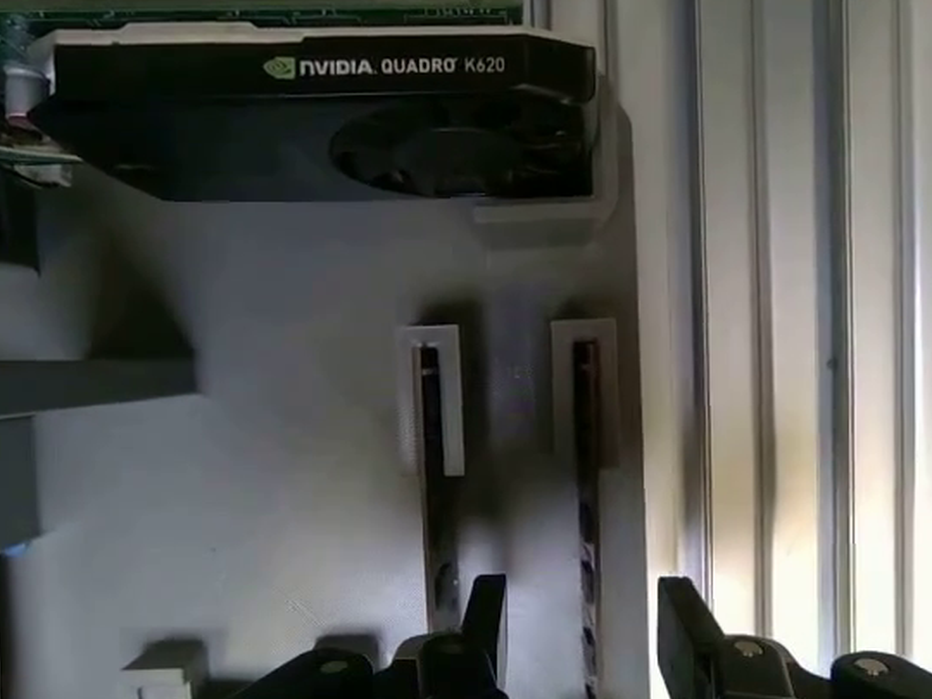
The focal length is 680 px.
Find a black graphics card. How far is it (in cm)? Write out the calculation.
Position in the image: (327, 113)
Edge pixels: (28, 114), (592, 114)
Size in the image = 592 − 28 = 564 px
Actual size ≈ 9.0 cm
Distance from the camera = focal length × actual size ÷ size in the image = 680 × 9.0 ÷ 564 = 10.9 cm
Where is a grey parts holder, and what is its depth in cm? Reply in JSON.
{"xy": [275, 534], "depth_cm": 18.0}
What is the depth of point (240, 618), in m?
0.182
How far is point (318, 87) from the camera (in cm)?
10.3
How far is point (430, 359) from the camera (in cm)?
15.5
